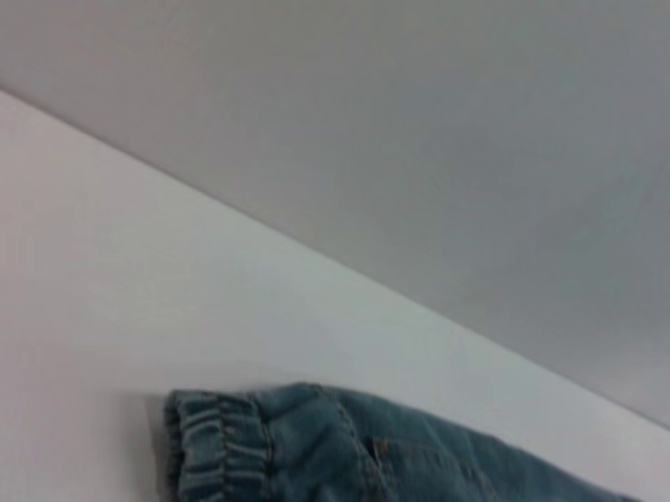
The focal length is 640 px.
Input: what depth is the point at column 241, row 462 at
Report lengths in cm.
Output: 26 centimetres.
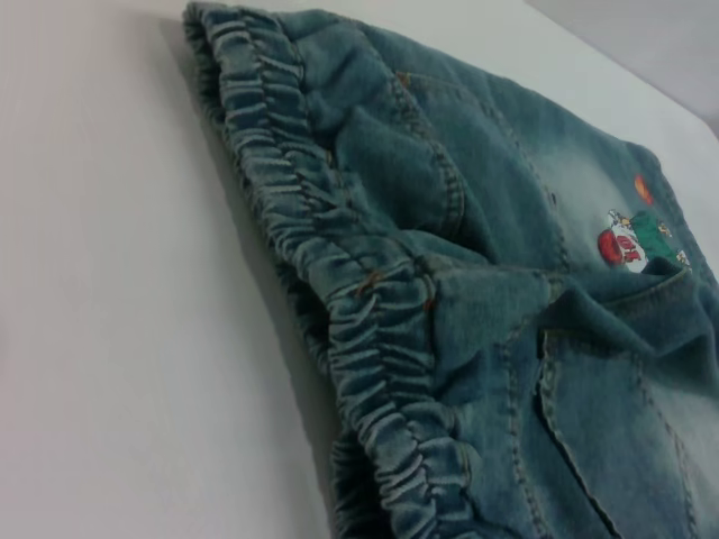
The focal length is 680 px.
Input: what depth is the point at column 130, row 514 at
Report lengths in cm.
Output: 20 centimetres.
